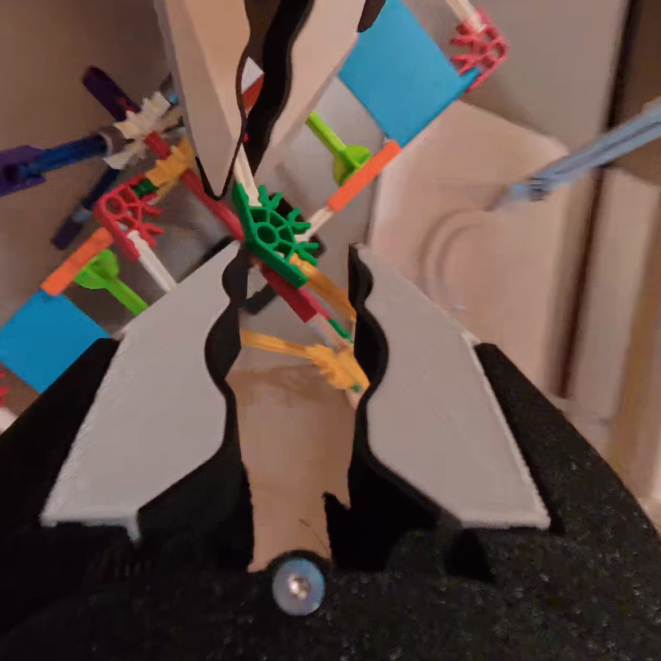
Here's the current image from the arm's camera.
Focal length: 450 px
> Camera-wise, the green connector at (272, 231) or point (505, 125), which is closer?
The green connector at (272, 231).
> Point (442, 329) or point (21, 199): which one is nearer the camera?
Point (442, 329).
> what depth is point (66, 433) at
Round it.
Approx. 3 inches.
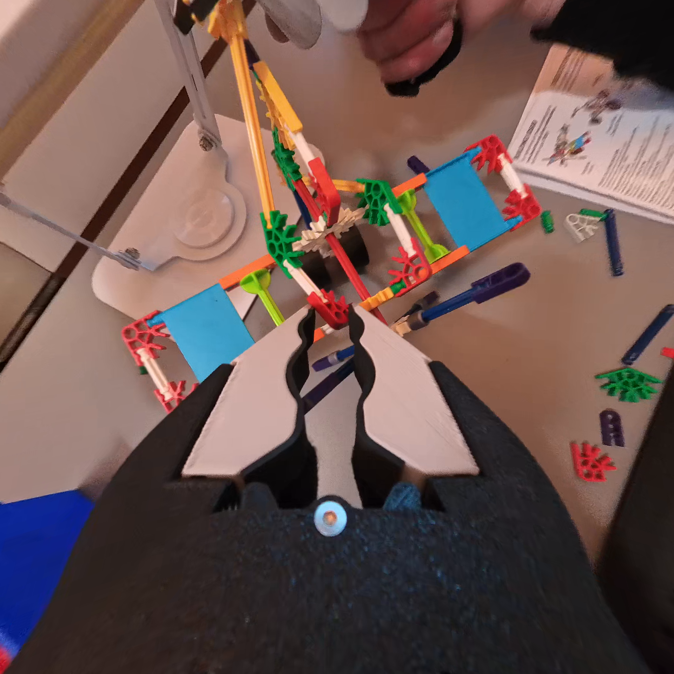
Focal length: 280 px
> Camera-wise, the colourful rod-and-connector model at (328, 233) or the worktop at (109, 419), which is closer?
The colourful rod-and-connector model.
> The red connector at (330, 310) or point (439, 192): which one is nearer the camera?
The red connector at (330, 310).
> what depth is point (669, 121) at
Round it.
Approx. 9 inches.
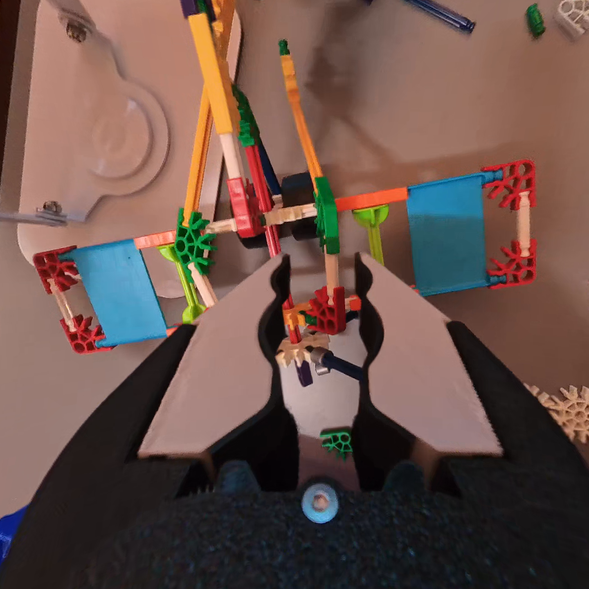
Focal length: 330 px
> Camera-wise, point (237, 223) or the grey table at (445, 102), which is closer?
Point (237, 223).
> Point (558, 399) or the rod-and-connector plane model at (275, 212): which one is nearer the camera?
The rod-and-connector plane model at (275, 212).
> what depth is point (390, 371) at
Round it.
Approx. 3 inches.
